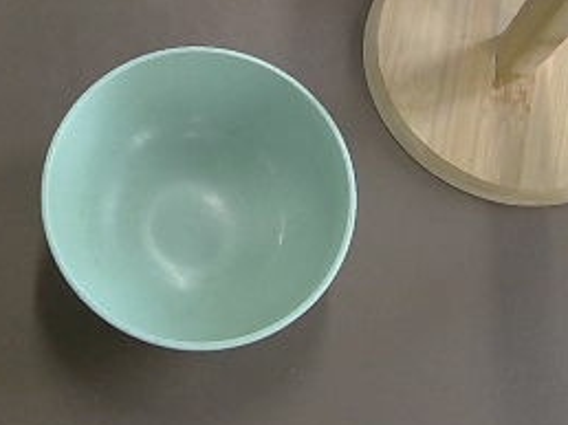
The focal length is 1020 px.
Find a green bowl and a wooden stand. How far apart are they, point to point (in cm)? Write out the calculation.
Green bowl: at (199, 197), depth ≈ 47.8 cm
Wooden stand: at (516, 53), depth ≈ 47.9 cm
Difference in the image plane ≈ 16.4 cm
Depth difference = 47.9 - 47.8 = 0.1 cm
Total distance = √(difference in the image plane² + depth difference²) = √(16.4² + 0.1²) = 16.4 cm
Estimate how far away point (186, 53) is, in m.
0.456
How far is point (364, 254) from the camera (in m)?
0.479
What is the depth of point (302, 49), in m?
0.518
